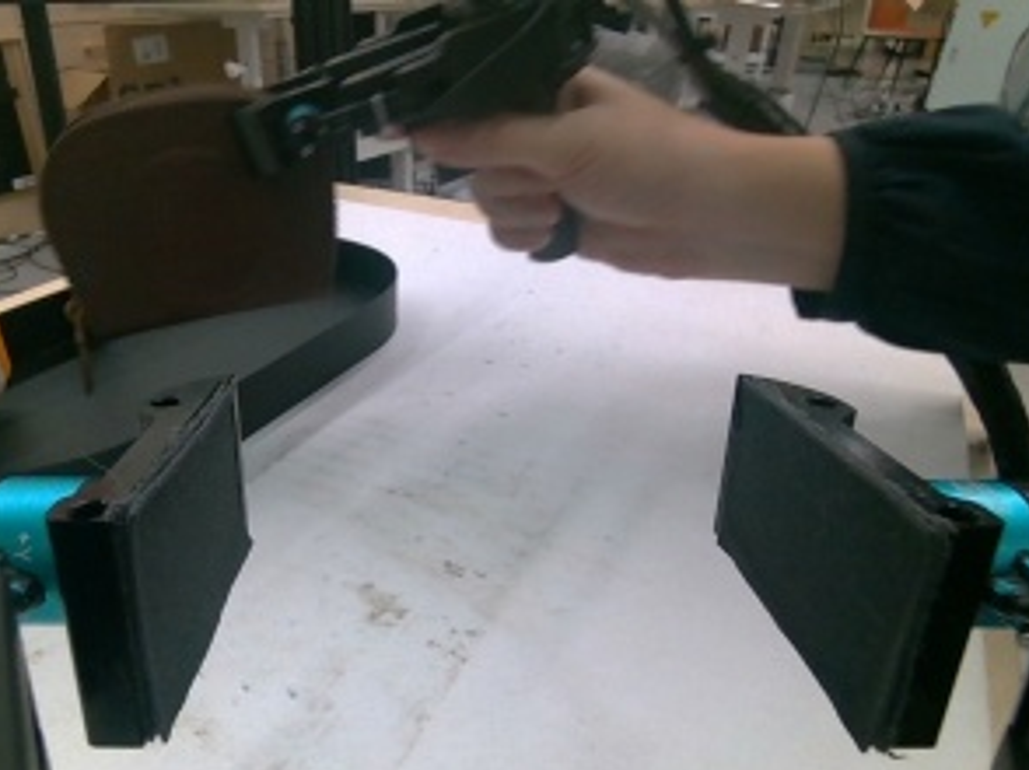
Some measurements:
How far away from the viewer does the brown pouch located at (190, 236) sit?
11.5 in
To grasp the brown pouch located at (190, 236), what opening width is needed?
4.3 in
